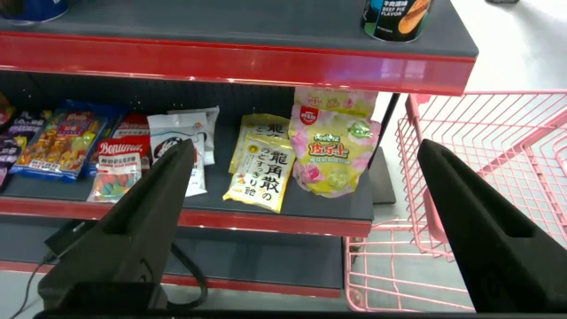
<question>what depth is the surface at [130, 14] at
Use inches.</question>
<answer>12.9 in</answer>
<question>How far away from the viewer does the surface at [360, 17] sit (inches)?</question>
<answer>12.9 in</answer>
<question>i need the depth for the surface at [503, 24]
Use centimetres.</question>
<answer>206.6 cm</answer>
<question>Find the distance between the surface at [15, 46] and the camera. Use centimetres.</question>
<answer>31.6 cm</answer>
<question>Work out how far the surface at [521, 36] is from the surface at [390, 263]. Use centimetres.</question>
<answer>202.4 cm</answer>
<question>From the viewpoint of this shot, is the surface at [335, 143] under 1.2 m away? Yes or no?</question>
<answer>Yes</answer>
